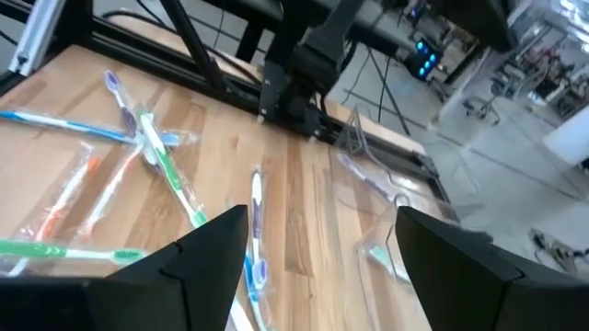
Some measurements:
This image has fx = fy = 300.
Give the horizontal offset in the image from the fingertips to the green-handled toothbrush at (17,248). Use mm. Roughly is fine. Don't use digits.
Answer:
left two hundred thirty-five millimetres
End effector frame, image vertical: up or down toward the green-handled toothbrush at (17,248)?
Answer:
down
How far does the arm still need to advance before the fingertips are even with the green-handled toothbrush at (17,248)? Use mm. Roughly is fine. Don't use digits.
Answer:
one hundred seven millimetres
